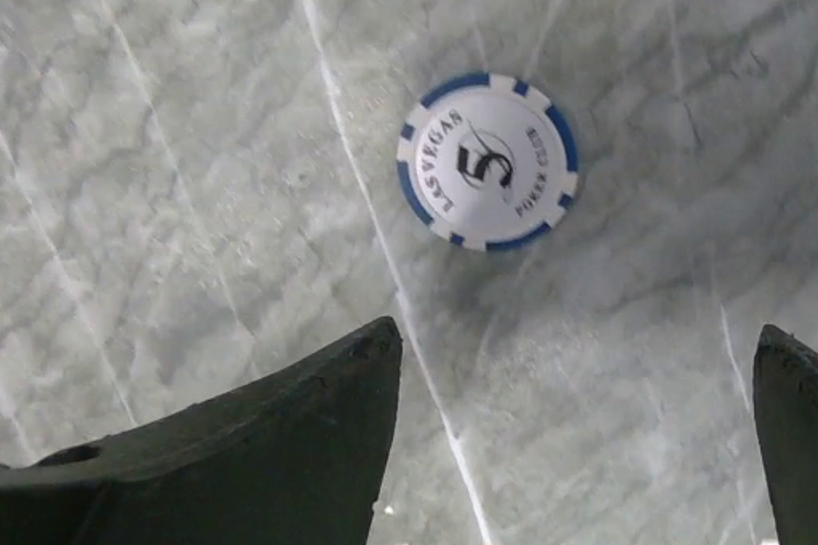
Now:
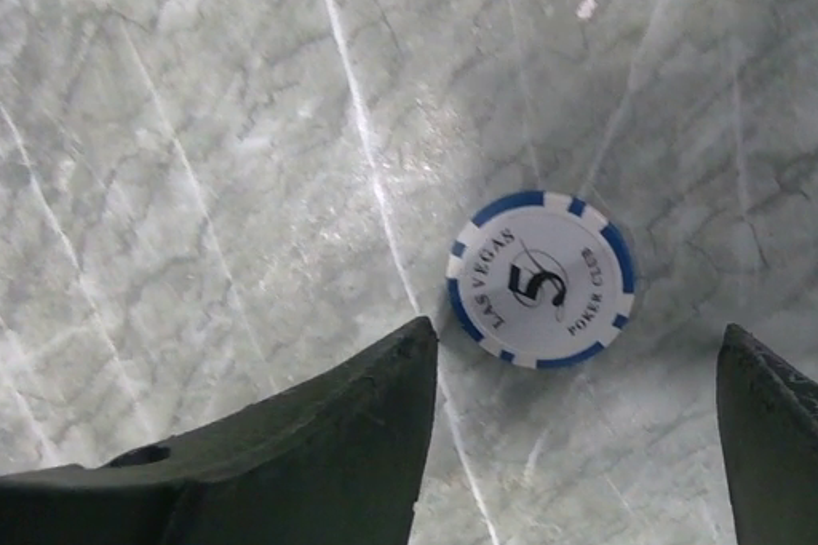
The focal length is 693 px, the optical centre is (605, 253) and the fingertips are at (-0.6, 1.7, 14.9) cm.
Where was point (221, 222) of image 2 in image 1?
[165, 111]
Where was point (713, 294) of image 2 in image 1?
[652, 173]
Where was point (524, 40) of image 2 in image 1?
out of view
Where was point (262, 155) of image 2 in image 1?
[208, 40]
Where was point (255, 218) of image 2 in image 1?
[201, 106]
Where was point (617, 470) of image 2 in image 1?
[565, 353]
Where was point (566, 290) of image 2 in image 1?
[513, 170]
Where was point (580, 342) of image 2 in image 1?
[528, 223]
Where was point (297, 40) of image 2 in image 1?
out of view
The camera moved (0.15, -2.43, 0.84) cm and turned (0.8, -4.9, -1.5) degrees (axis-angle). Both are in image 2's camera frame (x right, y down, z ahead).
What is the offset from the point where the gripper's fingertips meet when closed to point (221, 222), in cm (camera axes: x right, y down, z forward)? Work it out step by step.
Same point in image 1: (165, 111)
Lens distortion: small
With the camera's turn undone = (165, 111) rotated by (-0.8, 4.9, 1.5) degrees = (249, 117)
Disparity in y = 117 - 222 = -105 px
Pixels from centre = 117 - 253 = -136 px
Depth = (focal length * move down - pixels from centre * move ahead) / disparity = (693 * (-2.43) - (-136) * 0.84) / (-105) = (-1683.99 - (-114.24)) / (-105) = -1569.75 / (-105) = 14.9 cm
Right of the camera = (x - centre x) * depth / focal length = (221 - 605) * 14.9 / 693 = -8.3 cm
Down from the camera = (y - centre y) * depth / focal length = (222 - 253) * 14.9 / 693 = -0.7 cm
Offset = (right, down, depth) - fingertips = (-8.3, -0.7, 14.9) - (-0.6, 1.7, 14.9) = (-7.7, -2.4, 0.0) cm
If I closed now, would that point be between the fingertips? no
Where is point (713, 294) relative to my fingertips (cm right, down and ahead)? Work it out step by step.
Same point in image 1: (652, 173)
Lens distortion: small
With the camera's turn undone = (652, 173) rotated by (-0.8, 4.9, 1.5) degrees = (714, 184)
Disparity in y = 184 - 294 = -110 px
Pixels from centre = 184 - 253 = -69 px
Depth = (focal length * move down - pixels from centre * move ahead) / disparity = (693 * (-2.43) - (-69) * 0.84) / (-110) = (-1683.99 - (-57.96)) / (-110) = -1626.03 / (-110) = 14.8 cm
Right of the camera = (x - centre x) * depth / focal length = (713 - 605) * 14.8 / 693 = 2.3 cm
Down from the camera = (y - centre y) * depth / focal length = (294 - 253) * 14.8 / 693 = 0.9 cm
Offset = (right, down, depth) - fingertips = (2.3, 0.9, 14.8) - (-0.6, 1.7, 14.9) = (2.9, -0.8, -0.1) cm
If I closed now, would that point be between the fingertips? maybe
